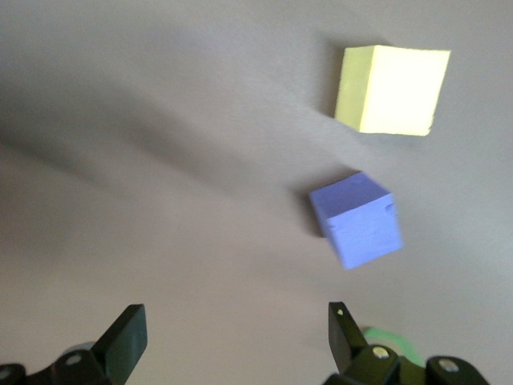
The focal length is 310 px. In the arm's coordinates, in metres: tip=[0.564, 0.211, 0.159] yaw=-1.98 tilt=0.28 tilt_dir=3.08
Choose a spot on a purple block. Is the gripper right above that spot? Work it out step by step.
Purple block: pixel (357, 217)
Where the gripper would land: (229, 194)
Offset right in the picture ≈ 0.111 m
Offset up in the picture ≈ -0.006 m
Picture right, in the arm's axes = (cos(yaw), sin(yaw)) = (cos(-1.98), sin(-1.98)) = (-0.398, -0.917)
Picture up, in the arm's axes = (-sin(yaw), cos(yaw)) = (0.917, -0.398)
Move = offset right × picture right + offset up × picture up = 0.111 × (-0.398, -0.917) + (-0.006) × (0.917, -0.398) = (-0.050, -0.099) m
Goal = tip + move = (0.564, 0.211) + (-0.050, -0.099) = (0.514, 0.112) m
Length of the move = √((-0.050)² + (-0.099)²) = 0.111 m
Lined up (within 0.02 m)? 0.111 ≥ 0.02, so no
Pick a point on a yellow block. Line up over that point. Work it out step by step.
Yellow block: pixel (393, 89)
Where the gripper would land: (229, 194)
Offset right in the picture ≈ 0.127 m
Offset up in the picture ≈ 0.102 m
Picture right, in the arm's axes = (cos(yaw), sin(yaw)) = (cos(-1.98), sin(-1.98)) = (-0.398, -0.917)
Picture up, in the arm's axes = (-sin(yaw), cos(yaw)) = (0.917, -0.398)
Move = offset right × picture right + offset up × picture up = 0.127 × (-0.398, -0.917) + 0.102 × (0.917, -0.398) = (0.043, -0.157) m
Goal = tip + move = (0.564, 0.211) + (0.043, -0.157) = (0.607, 0.054) m
Length of the move = √(0.043² + (-0.157)²) = 0.163 m
Lined up before the move (within 0.02 m)? 0.163 ≥ 0.02, so no
